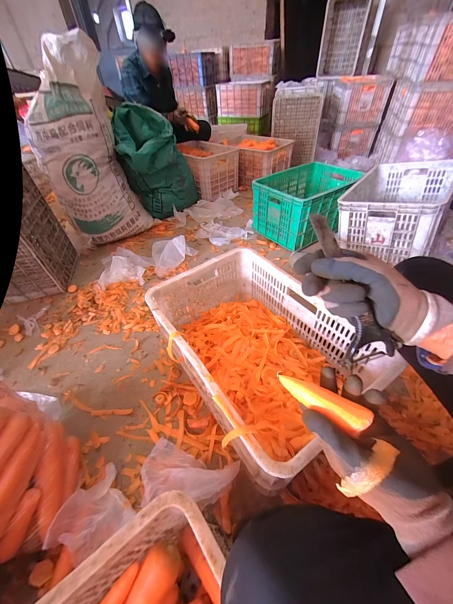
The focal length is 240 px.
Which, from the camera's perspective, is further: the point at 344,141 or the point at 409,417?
the point at 344,141

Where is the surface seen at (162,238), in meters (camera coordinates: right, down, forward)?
(-0.370, -0.368, 1.357)

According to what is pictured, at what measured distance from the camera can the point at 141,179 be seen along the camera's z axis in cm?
129.9

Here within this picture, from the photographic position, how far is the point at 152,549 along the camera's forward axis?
14.90 inches

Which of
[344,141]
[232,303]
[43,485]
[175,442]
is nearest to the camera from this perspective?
[43,485]

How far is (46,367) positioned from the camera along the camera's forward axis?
79.3 cm

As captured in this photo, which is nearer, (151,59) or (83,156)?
(83,156)

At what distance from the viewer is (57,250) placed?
1.065 meters

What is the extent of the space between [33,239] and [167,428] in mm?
873

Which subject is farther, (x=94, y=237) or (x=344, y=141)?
(x=344, y=141)

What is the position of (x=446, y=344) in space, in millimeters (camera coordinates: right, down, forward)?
(250, 48, 266)

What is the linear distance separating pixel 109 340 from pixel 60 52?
111.4 cm

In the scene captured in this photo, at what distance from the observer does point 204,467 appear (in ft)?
1.856

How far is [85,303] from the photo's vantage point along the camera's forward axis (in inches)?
38.37

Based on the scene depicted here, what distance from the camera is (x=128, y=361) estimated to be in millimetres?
796

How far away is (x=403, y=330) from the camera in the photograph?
10.77 inches

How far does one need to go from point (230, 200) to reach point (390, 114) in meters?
1.320

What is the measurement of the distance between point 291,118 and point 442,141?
1008 mm

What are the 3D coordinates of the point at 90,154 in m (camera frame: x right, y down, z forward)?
(-0.620, -0.671, 1.071)

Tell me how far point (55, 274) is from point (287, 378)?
110.0cm

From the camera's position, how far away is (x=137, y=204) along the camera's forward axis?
1.336 metres

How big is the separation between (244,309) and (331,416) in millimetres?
513

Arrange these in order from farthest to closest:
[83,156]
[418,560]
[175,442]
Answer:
[83,156]
[175,442]
[418,560]
